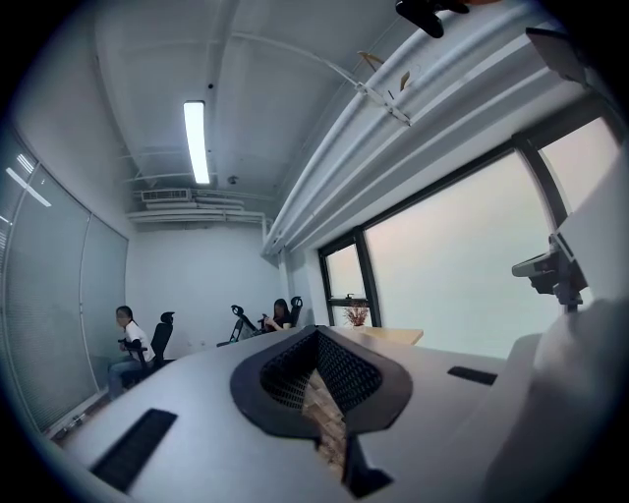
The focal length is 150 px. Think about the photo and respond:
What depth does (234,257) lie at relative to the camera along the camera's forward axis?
2.789 m

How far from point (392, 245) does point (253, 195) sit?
8.576 feet

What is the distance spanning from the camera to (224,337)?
7.690ft

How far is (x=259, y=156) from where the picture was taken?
6.693 ft

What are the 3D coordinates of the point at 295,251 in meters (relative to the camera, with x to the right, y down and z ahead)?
(-0.349, -0.049, 2.712)

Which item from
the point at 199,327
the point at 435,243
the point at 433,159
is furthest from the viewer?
the point at 199,327

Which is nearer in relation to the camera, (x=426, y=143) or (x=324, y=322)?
(x=426, y=143)

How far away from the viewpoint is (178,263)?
2226 mm

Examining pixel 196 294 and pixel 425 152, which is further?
pixel 196 294

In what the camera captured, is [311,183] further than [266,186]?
No

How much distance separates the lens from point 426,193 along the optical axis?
991 mm

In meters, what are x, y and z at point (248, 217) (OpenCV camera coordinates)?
(-1.324, -0.725, 2.788)

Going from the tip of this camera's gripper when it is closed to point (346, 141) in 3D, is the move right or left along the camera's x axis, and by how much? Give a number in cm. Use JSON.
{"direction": "right", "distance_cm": 18.5}

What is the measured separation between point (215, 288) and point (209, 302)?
28.3 cm

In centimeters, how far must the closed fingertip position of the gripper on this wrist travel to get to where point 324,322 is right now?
235.3

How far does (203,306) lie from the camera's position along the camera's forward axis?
2307mm

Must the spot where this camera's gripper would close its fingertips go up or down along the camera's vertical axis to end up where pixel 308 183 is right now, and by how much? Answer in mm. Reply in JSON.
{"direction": "up", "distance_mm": 611}

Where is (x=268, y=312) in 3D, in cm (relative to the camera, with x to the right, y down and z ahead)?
(-92.8, 121.2, 284.6)

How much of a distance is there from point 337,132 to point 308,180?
0.439 meters

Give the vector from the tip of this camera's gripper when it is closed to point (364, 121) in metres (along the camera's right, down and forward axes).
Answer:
(0.289, -0.844, 0.577)

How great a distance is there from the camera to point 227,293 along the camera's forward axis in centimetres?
257.0

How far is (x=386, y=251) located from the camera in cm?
145.8

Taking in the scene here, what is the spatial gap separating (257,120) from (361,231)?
1.952 metres

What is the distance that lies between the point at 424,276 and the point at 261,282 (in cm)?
276.2

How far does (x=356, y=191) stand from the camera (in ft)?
4.304

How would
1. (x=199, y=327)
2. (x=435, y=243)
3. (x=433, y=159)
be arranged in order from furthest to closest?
(x=199, y=327) > (x=435, y=243) > (x=433, y=159)

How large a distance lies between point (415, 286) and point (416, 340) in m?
0.549
